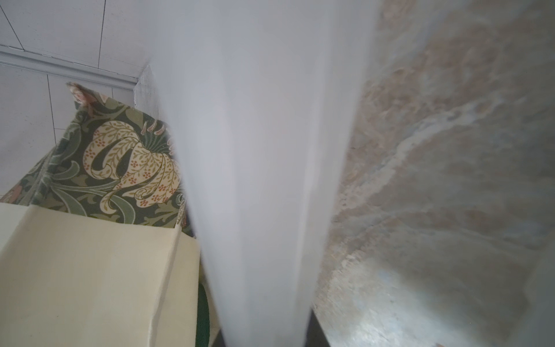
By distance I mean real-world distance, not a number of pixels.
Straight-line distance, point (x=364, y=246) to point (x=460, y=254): 4cm.
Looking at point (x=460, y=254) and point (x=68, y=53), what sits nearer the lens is point (x=460, y=254).
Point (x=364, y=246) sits 11cm from the camera.
